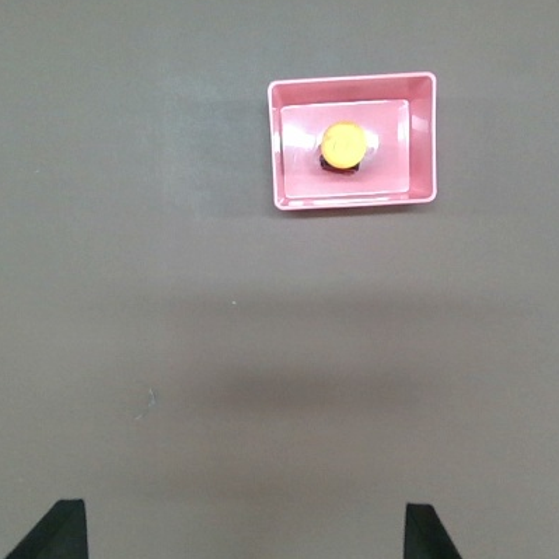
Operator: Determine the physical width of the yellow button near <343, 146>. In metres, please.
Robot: About 0.038 m
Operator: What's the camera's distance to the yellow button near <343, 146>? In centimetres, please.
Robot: About 45.8 cm
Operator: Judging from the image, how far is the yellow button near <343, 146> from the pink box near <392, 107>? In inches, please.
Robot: About 4.2 in
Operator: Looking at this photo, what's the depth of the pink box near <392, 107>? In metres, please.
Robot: About 0.527 m
